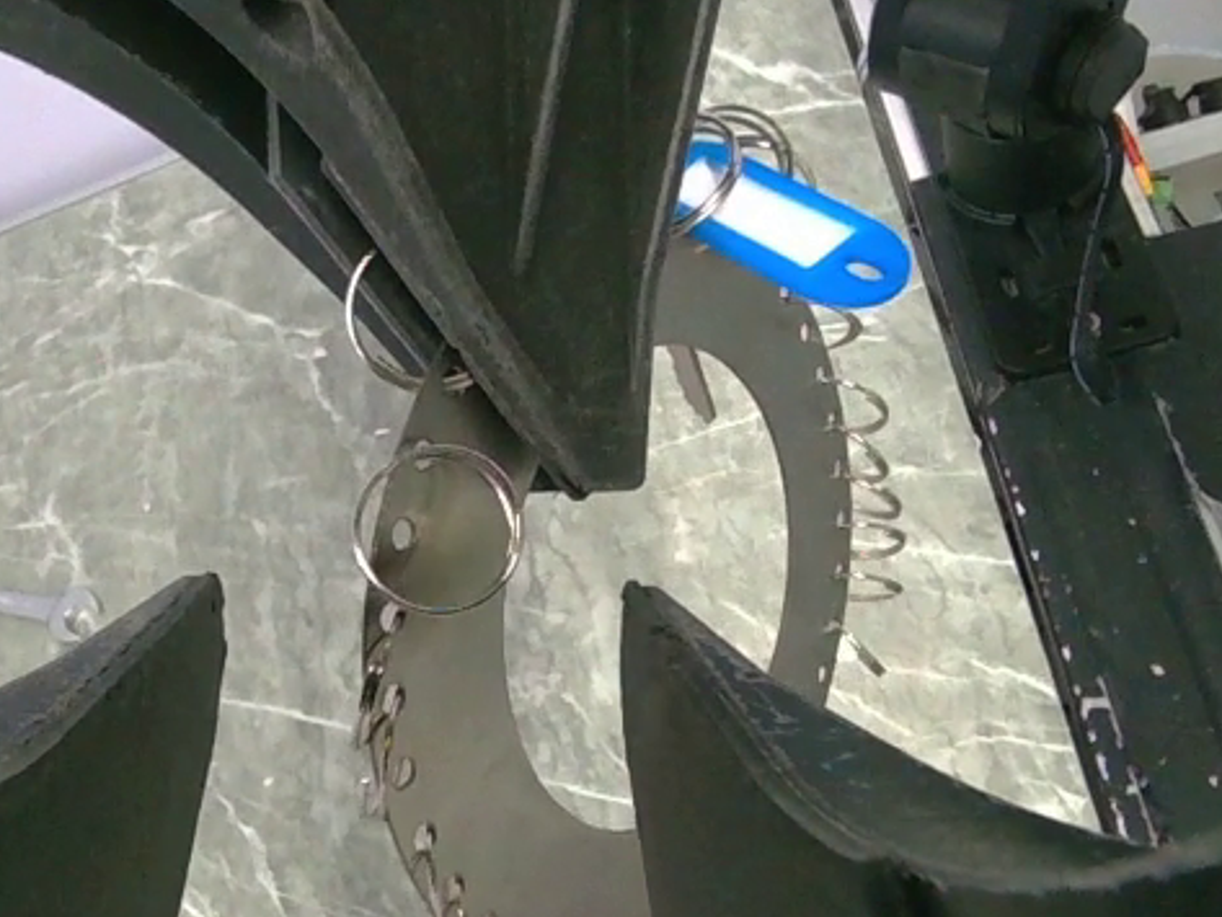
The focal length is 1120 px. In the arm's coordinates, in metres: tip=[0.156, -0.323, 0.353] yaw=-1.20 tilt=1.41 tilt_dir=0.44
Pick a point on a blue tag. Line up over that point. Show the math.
Blue tag: at (784, 228)
Where the gripper would land: (432, 615)
Offset right in the image ~ 0.053 m
Offset up in the image ~ 0.058 m
Image right, in the arm's axes = (cos(yaw), sin(yaw)) = (cos(-1.20), sin(-1.20)) = (0.362, -0.932)
Image up, in the arm's axes = (-sin(yaw), cos(yaw)) = (0.932, 0.362)
Move = offset right * image right + offset up * image up = 0.053 * (0.362, -0.932) + 0.058 * (0.932, 0.362) = (0.073, -0.028) m
Target = tip + move = (0.156, -0.323) + (0.073, -0.028) = (0.229, -0.351) m
Length of the move = sqrt(0.073**2 + (-0.028)**2) = 0.078 m
Already lined up (within 0.02 m)? 0.078 >= 0.02, so no
